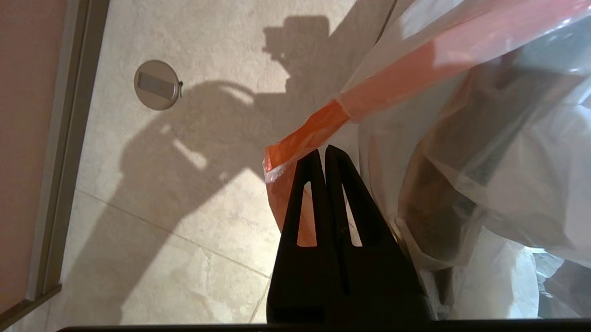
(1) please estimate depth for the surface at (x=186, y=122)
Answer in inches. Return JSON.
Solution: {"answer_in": 14.9}
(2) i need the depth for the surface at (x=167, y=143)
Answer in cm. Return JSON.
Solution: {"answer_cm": 38.9}
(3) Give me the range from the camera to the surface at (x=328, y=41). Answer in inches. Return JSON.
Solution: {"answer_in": 13.1}
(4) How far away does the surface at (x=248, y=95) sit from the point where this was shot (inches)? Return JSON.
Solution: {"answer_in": 14.2}
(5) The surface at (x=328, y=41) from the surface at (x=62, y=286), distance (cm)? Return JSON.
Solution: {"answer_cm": 53.8}
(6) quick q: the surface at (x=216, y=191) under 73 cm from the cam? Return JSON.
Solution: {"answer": true}
